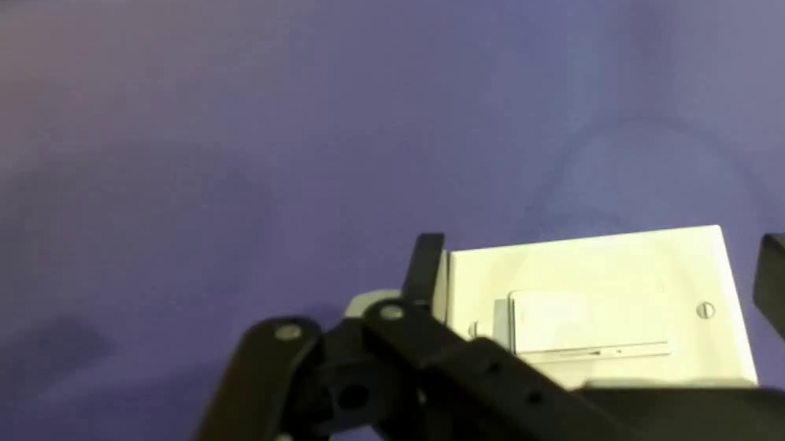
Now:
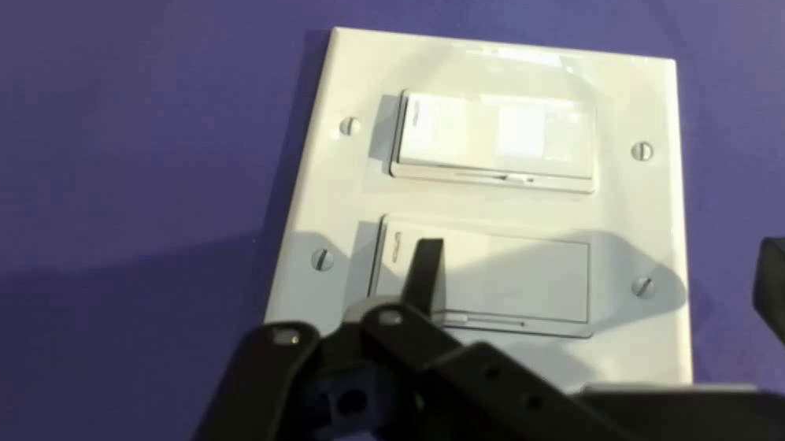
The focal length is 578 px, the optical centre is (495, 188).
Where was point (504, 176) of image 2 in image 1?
[597, 352]
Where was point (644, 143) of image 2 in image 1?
[706, 303]
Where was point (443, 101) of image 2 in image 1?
[541, 297]
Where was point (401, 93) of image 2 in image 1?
[509, 295]
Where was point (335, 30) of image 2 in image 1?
[452, 253]
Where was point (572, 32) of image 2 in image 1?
[630, 216]
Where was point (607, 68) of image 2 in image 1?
[663, 244]
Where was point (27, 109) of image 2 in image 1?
hidden
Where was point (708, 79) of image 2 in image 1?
[751, 234]
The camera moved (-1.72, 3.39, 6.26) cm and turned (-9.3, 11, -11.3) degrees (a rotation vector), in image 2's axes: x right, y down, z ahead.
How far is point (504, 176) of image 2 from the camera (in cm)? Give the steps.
Match in image 1: (597, 352)
Lens distortion: small
Corrected for the turn = (597, 352) rotated by (9.3, -11, 11.3) degrees = (460, 259)
Parallax in y = 259 - 176 = 83 px
Pixels from centre = 259 - 188 = 71 px
Depth = (focal length * move down - pixels from centre * move ahead) / parallax = (578 * 3.39 - 71 * 6.26) / 83 = (1959.42 - 444.46) / 83 = 1514.96 / 83 = 18.3 cm
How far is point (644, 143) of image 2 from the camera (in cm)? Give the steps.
Match in image 1: (706, 303)
Lens distortion: small
Corrected for the turn = (706, 303) rotated by (9.3, -11, 11.3) degrees = (569, 231)
Parallax in y = 231 - 143 = 88 px
Pixels from centre = 231 - 188 = 43 px
Depth = (focal length * move down - pixels from centre * move ahead) / parallax = (578 * 3.39 - 43 * 6.26) / 88 = (1959.42 - 269.18) / 88 = 1690.24 / 88 = 19.2 cm
